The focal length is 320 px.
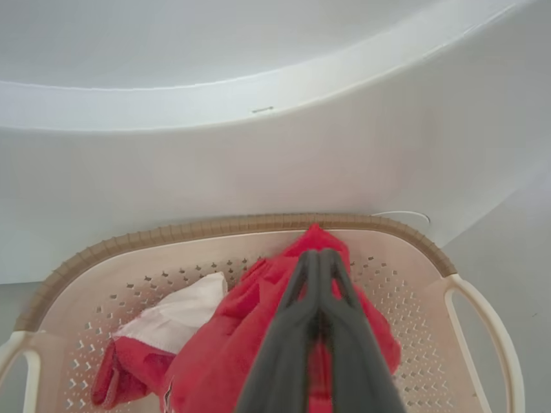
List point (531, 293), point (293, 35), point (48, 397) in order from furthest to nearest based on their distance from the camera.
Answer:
point (531, 293), point (48, 397), point (293, 35)

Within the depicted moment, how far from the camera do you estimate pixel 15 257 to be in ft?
0.780

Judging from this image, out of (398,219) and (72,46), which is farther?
(398,219)

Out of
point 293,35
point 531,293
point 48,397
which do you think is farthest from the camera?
point 531,293

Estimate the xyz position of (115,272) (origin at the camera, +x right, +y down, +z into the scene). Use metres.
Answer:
(-0.110, 0.046, 0.233)

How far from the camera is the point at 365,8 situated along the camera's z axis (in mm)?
116

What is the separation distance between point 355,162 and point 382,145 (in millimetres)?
19

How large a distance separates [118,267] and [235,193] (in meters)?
0.104

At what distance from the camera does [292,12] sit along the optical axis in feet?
0.393

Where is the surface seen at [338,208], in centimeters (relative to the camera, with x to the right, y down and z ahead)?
(4.6, 0.2, 22.4)

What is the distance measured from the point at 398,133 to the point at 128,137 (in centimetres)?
13.1

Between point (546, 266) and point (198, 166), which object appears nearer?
point (198, 166)

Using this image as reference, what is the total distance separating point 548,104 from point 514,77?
37 millimetres

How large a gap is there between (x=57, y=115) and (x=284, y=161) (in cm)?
10.6

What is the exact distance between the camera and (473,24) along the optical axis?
109mm

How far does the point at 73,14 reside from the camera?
11.8 cm

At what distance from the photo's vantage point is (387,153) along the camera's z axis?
173mm

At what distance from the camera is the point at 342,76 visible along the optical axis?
13.5 centimetres

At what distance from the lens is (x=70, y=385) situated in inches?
9.00

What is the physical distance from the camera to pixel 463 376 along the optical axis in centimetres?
18.6

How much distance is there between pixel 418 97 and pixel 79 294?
0.245 m

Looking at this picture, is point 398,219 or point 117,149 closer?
point 117,149

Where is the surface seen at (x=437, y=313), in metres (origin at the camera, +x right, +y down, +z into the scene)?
(0.114, 0.076, 0.207)
